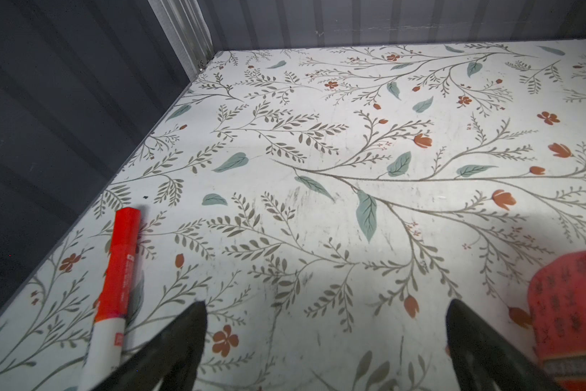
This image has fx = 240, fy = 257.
Compared with the fingertips, the red marker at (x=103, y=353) sits off to the side by 12 centimetres to the left.
The photo places the red marker at a depth of 13 centimetres.
